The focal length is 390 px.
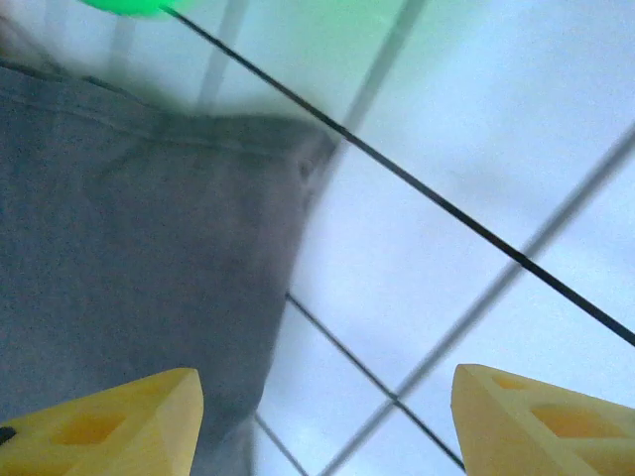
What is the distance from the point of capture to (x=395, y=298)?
0.646ft

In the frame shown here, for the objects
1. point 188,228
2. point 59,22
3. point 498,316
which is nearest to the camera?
point 498,316

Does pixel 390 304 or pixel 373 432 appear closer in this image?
pixel 390 304

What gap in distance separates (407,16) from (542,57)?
0.059 meters

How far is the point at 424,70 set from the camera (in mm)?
169

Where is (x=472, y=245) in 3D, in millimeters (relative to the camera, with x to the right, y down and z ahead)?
(68, 1, 170)

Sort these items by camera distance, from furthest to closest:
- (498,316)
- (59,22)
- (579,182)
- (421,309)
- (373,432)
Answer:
(59,22), (373,432), (421,309), (498,316), (579,182)

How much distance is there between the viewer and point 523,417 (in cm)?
6.5

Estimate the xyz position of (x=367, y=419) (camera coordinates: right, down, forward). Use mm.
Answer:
(29, 100, 220)

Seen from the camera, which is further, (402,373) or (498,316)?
(402,373)

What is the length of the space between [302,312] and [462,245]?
0.104 metres

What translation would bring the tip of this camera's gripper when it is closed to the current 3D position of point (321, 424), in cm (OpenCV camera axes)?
(0.1, 7.9, 14.8)

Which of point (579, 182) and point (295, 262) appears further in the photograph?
point (295, 262)

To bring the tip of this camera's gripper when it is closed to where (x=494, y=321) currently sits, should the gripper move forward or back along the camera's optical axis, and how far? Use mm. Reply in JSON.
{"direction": "forward", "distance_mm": 78}

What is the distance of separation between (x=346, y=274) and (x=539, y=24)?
0.446 feet

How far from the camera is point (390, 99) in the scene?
180mm

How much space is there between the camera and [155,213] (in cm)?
25.4

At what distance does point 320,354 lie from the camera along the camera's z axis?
23.1 centimetres

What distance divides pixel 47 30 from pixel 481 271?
40.8cm

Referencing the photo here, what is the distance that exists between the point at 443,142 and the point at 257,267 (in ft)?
0.397

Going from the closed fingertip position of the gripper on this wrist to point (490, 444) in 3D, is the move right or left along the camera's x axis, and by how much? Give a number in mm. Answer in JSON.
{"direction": "right", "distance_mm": 31}

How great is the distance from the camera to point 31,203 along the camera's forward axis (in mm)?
292

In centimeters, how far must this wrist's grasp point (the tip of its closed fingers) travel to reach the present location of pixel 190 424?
3.2

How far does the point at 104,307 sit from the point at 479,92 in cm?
27.1

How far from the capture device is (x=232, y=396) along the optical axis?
0.249 metres

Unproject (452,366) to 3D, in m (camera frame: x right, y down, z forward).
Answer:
(0.064, 0.059, 0.185)

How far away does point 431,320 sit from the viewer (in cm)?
18.8
